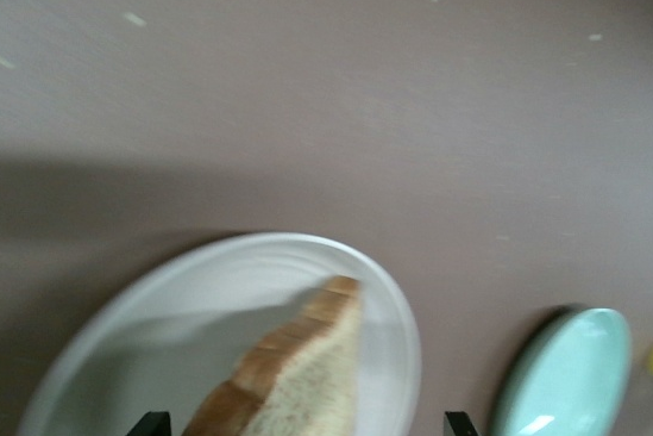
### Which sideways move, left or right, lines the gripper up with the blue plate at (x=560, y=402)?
right

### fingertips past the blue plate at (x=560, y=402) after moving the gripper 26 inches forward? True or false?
true

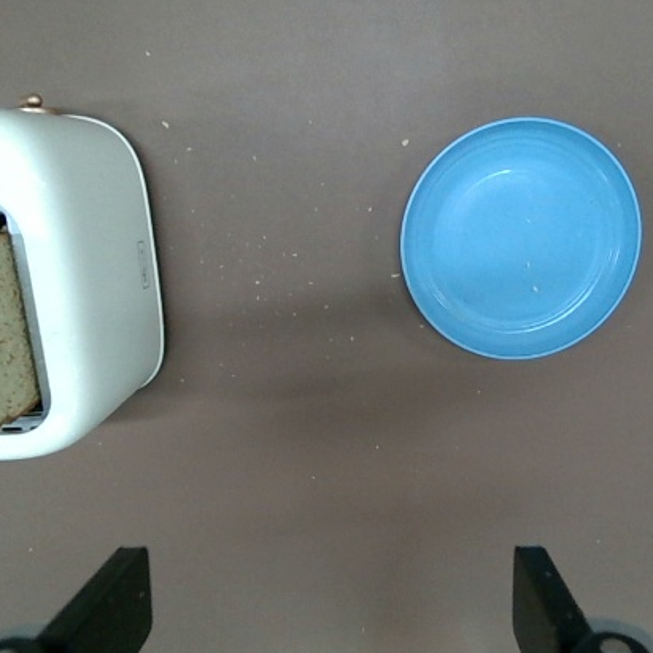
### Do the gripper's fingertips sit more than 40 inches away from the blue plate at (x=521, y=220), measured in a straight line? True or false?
false

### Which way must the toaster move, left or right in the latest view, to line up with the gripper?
right

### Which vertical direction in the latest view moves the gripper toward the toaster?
up

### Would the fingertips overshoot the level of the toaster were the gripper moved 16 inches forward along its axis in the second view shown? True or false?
true

